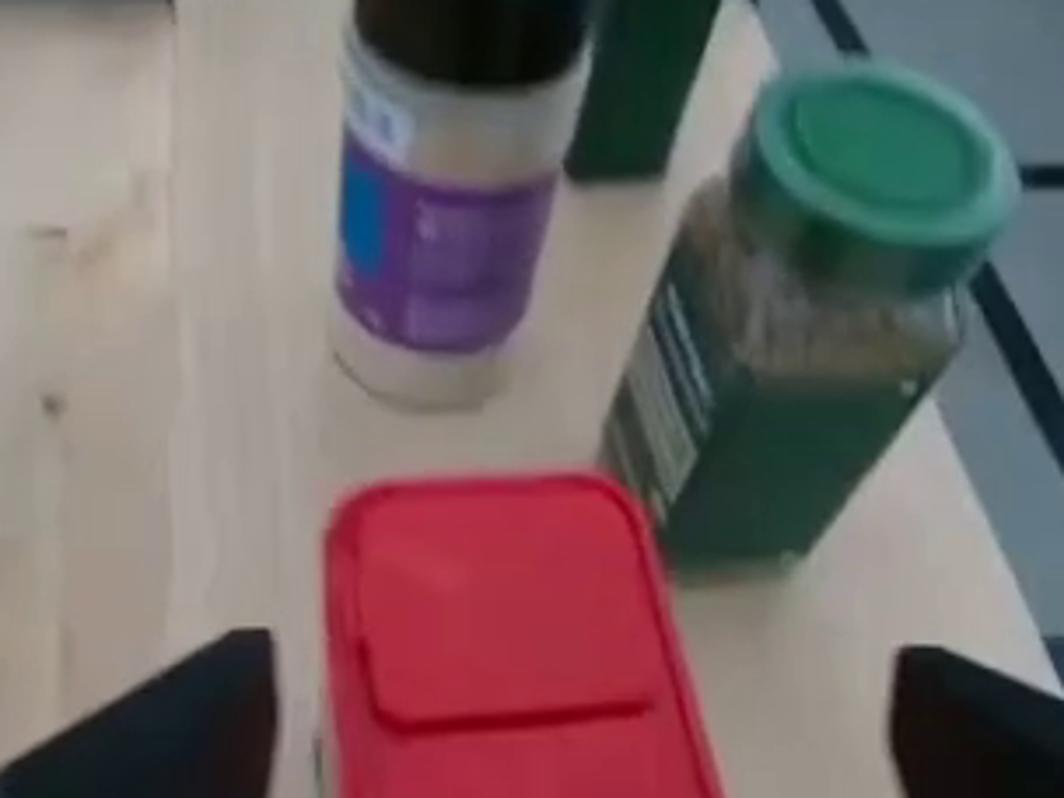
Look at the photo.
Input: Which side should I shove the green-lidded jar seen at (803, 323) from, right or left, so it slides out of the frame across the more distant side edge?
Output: right
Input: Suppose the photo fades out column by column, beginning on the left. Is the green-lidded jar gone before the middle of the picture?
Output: no
